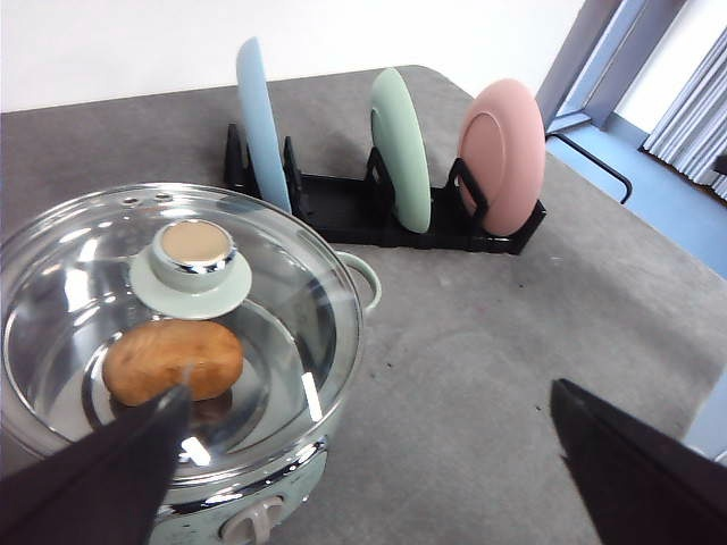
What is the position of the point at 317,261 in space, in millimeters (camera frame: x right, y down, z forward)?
(-49, -8, 418)

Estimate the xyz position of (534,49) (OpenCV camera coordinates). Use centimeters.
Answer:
(44.0, -62.8, 146.3)

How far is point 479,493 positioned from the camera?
46.0 centimetres

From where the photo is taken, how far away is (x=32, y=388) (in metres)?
0.320

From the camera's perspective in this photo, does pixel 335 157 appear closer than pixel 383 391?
No

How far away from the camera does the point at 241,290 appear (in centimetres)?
31.9

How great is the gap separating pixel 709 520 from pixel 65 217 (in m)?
0.398

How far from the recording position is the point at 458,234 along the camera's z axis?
0.694 metres

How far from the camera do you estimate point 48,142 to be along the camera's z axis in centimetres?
62.2

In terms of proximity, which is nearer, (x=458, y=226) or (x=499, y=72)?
(x=458, y=226)

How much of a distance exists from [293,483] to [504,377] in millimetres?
318

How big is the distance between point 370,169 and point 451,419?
0.350 metres

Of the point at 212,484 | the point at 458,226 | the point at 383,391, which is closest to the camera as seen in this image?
the point at 212,484

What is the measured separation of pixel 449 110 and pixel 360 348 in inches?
30.77

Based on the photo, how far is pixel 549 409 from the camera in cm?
12.2

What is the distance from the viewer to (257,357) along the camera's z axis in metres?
0.454

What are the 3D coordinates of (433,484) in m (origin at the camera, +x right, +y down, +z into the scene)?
(0.048, 0.187, 0.454)

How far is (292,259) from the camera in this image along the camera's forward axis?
1.396ft

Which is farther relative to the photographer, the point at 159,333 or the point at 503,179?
the point at 503,179

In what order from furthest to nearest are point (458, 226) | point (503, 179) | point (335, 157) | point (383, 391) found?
point (335, 157)
point (458, 226)
point (503, 179)
point (383, 391)

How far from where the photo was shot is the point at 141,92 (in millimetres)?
755

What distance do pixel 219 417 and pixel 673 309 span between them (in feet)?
2.154

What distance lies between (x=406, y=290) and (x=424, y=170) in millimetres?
146
